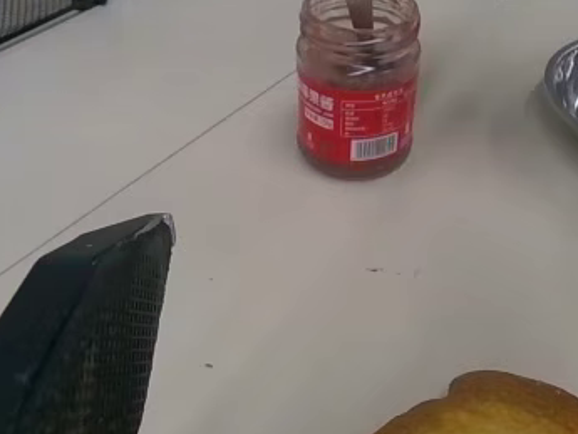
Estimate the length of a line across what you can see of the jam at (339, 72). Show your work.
True size ~ 5.3 cm
Endpoints: (297, 72), (418, 72)
Size in pixels = 418 - 297 = 121 px
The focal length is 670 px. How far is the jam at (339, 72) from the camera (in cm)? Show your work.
Depth = focal length * true size / size in pixels = 670 * 5.3 / 121 = 29.3 cm
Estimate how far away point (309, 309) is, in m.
0.259
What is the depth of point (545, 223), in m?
0.298
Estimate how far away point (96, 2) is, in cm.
45.2
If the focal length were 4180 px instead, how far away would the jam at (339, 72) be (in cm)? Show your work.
Depth = focal length * true size / size in pixels = 4180 * 5.3 / 121 = 183.1 cm
